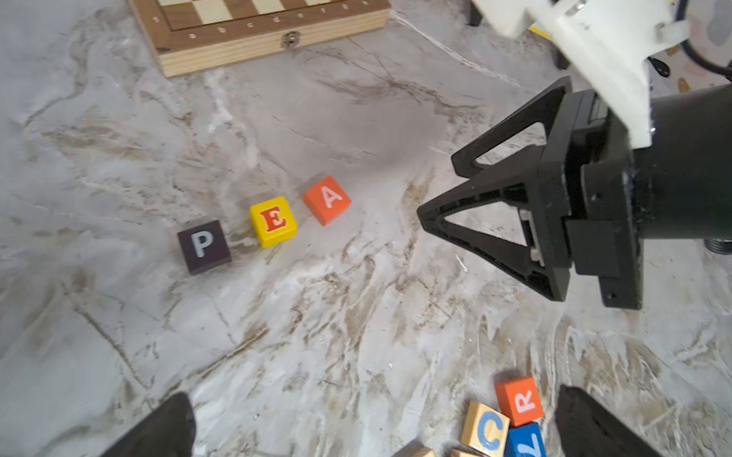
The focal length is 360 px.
Q: Judging from the image, how far is pixel x=58, y=218 from the block at x=327, y=200? Report lengths in millimetres. Just the number.
A: 189
Q: hey which is further back, pixel x=374, y=415 or pixel x=430, y=181
A: pixel x=430, y=181
Q: What's the depth of pixel x=664, y=229 in this frame? Report lengths in millimetres. Just the number.
A: 141
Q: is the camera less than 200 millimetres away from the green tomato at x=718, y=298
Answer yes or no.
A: can't see any green tomato
